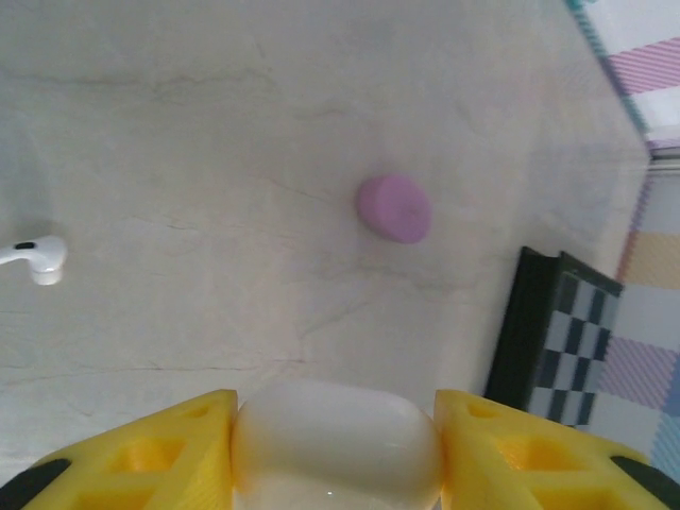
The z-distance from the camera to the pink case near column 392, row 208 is 29.0 centimetres.
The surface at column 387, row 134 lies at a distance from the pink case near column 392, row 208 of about 6.2 centimetres.
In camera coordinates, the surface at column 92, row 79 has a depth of 19.9 centimetres.
